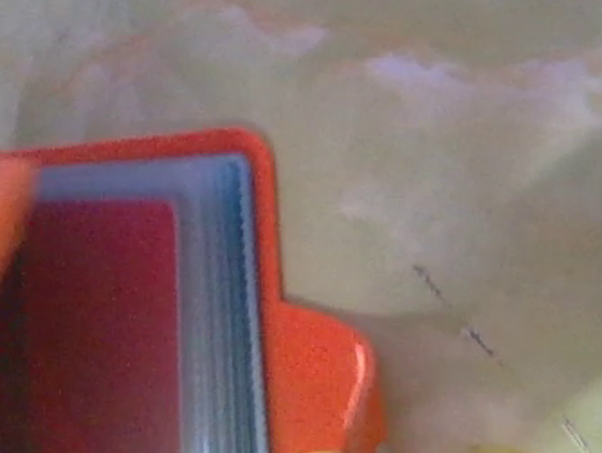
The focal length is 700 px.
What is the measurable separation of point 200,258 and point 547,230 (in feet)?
0.198

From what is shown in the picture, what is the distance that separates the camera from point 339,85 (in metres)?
0.113

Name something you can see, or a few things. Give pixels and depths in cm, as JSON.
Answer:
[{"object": "red credit card", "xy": [94, 354], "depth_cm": 14.0}]

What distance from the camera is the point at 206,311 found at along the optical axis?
12.6 centimetres

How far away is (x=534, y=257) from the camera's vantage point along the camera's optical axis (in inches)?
3.85

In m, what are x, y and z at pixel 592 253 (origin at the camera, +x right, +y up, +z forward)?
(0.040, -0.004, 0.093)

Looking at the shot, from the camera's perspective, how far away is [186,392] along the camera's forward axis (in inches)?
5.02

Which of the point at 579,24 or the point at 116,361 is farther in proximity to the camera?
the point at 116,361

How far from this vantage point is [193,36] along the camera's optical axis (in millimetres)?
128

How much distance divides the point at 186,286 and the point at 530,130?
6.6 cm

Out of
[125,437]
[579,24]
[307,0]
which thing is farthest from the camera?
[125,437]

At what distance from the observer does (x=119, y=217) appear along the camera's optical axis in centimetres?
13.6

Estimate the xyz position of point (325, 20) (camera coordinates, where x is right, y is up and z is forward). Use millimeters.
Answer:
(4, 33, 114)

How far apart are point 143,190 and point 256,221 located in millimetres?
24

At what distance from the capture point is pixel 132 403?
0.135m

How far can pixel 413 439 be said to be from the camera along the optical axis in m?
0.110

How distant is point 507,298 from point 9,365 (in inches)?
4.11

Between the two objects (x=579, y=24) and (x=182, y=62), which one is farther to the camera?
(x=182, y=62)
